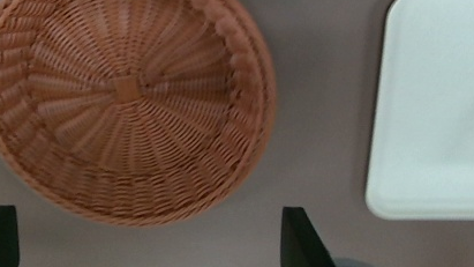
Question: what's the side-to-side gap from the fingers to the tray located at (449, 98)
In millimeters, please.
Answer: From here, 292 millimeters right.

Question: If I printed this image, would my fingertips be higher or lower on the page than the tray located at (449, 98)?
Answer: In the image, the fingertips appear lower than the tray located at (449, 98).

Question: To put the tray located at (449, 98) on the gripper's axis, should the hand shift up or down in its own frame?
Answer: You'd move down.

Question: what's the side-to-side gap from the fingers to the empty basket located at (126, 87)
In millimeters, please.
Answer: From here, 50 millimeters left.

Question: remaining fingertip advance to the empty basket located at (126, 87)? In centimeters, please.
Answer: 31.2 centimeters or so.

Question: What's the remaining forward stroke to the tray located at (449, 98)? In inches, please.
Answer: The tray located at (449, 98): 12.0 inches.

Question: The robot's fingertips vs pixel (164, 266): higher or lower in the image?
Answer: The robot's fingertips are higher in the image.

